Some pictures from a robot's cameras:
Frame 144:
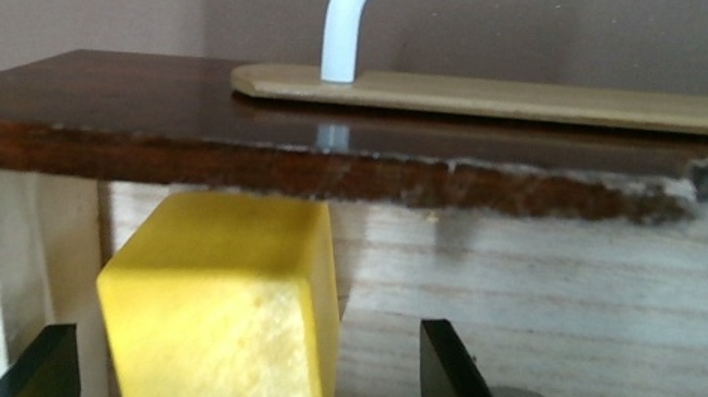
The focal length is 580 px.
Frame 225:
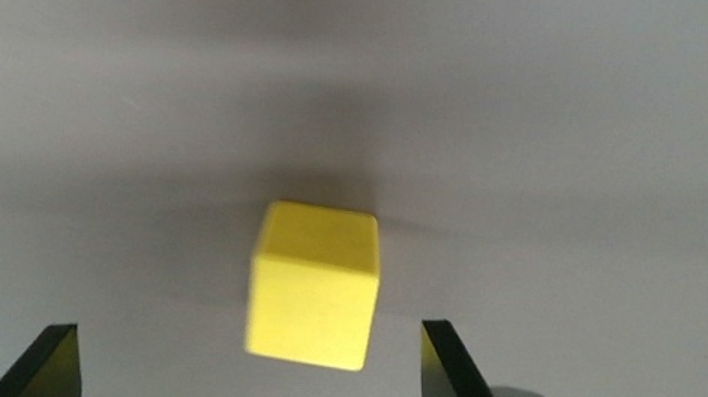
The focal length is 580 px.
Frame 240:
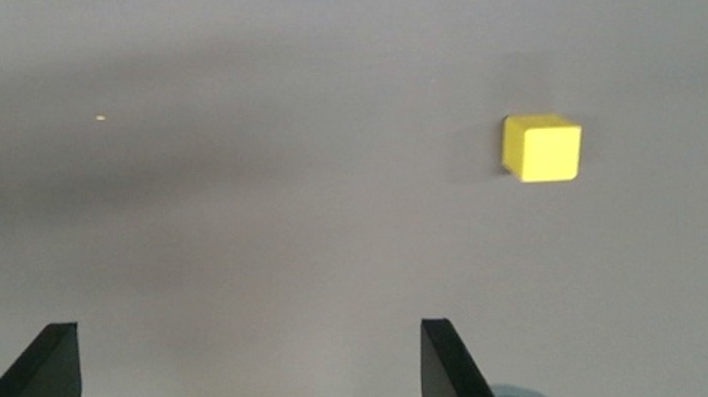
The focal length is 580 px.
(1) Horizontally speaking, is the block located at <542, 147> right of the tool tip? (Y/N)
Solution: Y.
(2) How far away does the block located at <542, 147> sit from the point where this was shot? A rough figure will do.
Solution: 20 in.
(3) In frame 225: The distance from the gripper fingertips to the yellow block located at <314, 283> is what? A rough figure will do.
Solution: 3 in.
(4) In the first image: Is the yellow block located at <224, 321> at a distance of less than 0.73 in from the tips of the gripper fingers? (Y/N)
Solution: N.
